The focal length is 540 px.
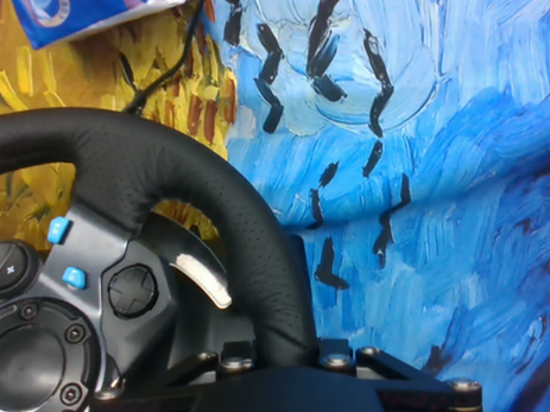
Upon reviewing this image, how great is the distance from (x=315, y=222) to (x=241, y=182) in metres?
0.120

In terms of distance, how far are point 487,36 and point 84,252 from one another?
0.270 m

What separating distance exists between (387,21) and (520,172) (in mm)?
142

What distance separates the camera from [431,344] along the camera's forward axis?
434mm

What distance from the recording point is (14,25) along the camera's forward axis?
0.348m

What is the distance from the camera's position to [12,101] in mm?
366

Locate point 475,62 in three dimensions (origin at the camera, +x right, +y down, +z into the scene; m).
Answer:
(0.129, -0.093, 0.340)

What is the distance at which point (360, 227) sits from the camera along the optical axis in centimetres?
39.9

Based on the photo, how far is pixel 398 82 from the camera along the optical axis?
0.350m

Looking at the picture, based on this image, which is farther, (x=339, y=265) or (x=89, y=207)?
(x=339, y=265)

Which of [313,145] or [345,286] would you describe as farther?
[345,286]

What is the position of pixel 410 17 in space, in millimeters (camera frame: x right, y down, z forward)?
(85, -118, 332)

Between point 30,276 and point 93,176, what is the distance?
58mm

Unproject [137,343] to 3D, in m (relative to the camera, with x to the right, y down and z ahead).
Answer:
(-0.067, 0.067, 0.264)

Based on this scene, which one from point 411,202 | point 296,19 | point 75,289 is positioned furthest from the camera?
point 411,202

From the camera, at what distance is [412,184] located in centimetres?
37.7

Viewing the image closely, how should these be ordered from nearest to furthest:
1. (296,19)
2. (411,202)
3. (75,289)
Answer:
(75,289) → (296,19) → (411,202)

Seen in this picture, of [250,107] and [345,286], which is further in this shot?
[345,286]

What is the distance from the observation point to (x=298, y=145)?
370mm

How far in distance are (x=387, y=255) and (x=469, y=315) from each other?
8.6cm

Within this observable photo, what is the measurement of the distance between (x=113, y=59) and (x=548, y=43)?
0.278 meters

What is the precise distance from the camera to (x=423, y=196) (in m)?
0.382

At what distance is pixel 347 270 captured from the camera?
419 mm
